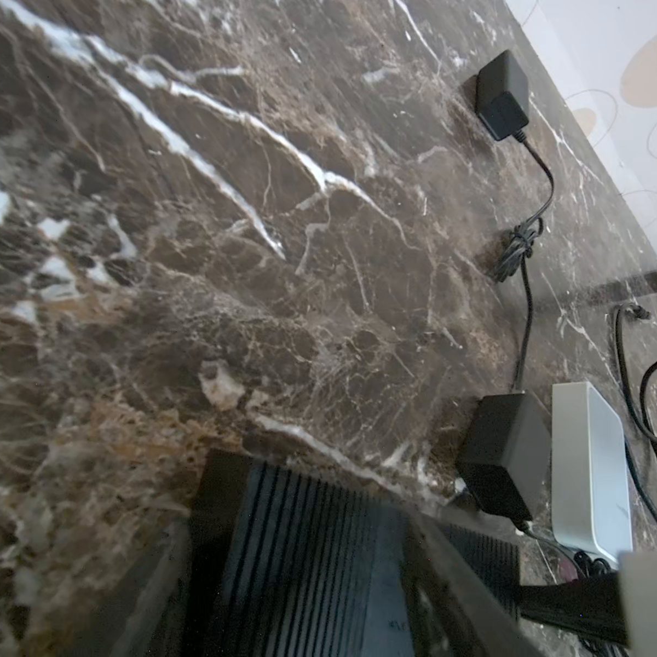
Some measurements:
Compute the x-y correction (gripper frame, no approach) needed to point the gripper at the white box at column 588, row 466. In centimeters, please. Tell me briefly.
Go 19.1 cm to the right and 9.2 cm down.
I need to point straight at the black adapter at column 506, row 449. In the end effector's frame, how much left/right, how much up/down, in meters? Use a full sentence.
Move the gripper 0.102 m to the right and 0.039 m down.
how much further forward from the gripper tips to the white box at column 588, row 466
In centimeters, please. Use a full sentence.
Counting only the direction the gripper points, the white box at column 588, row 466 is ahead of the jaw tips by 11.0 cm.
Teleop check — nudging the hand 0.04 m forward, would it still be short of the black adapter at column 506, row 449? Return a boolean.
True
